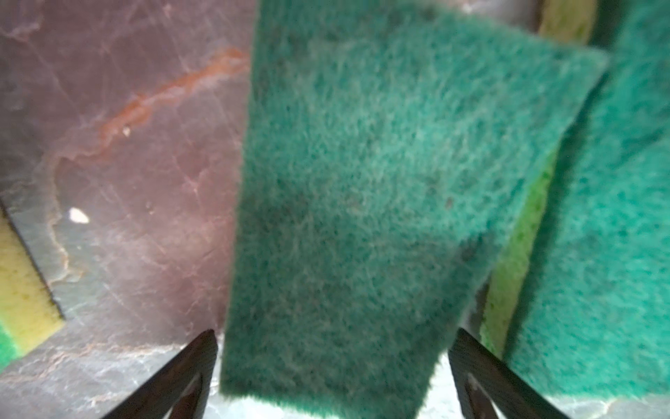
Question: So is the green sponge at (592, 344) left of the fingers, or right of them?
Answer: right

